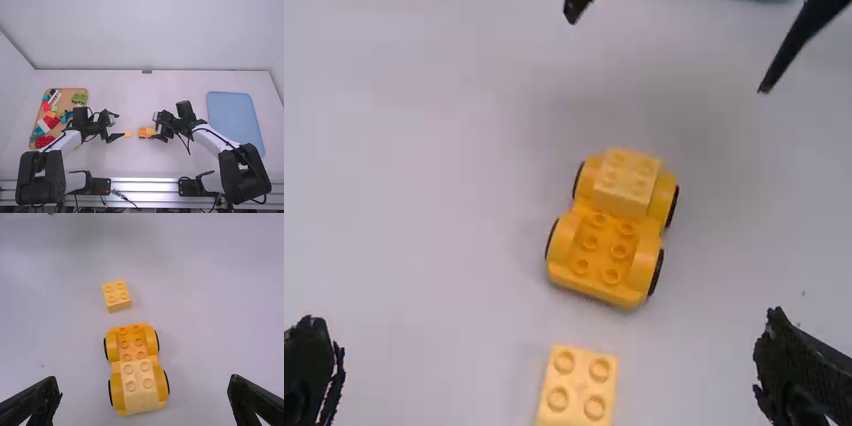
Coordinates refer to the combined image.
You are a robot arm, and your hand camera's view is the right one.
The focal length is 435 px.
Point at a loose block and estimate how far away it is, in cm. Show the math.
Position in the image: (576, 400)
Edge pixels: (540, 396), (613, 404)
Span in the image = √((613 - 540)² + (404 - 396)²) = 73 px
Actual span ≈ 3.1 cm
Distance = focal length · actual span / span in the image = 435 · 3.1 / 73 = 18.5 cm
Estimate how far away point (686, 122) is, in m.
0.325
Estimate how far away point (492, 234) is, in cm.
26.4
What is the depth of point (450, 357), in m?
0.217
